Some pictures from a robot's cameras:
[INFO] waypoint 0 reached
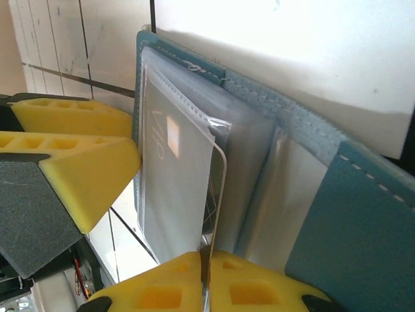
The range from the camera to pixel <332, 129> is 61 millimetres.
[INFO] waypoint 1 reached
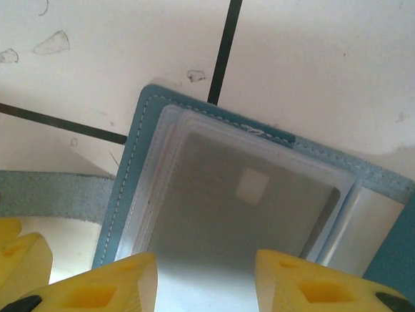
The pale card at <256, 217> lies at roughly 102 millimetres from the camera.
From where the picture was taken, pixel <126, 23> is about 102 millimetres away.
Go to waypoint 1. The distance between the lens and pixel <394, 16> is 92 millimetres.
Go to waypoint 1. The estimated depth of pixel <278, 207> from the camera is 101 millimetres.
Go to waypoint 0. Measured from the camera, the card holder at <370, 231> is 55 millimetres away.
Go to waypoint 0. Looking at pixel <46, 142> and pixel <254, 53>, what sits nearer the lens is pixel <254, 53>.
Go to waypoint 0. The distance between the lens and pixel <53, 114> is 142 millimetres.
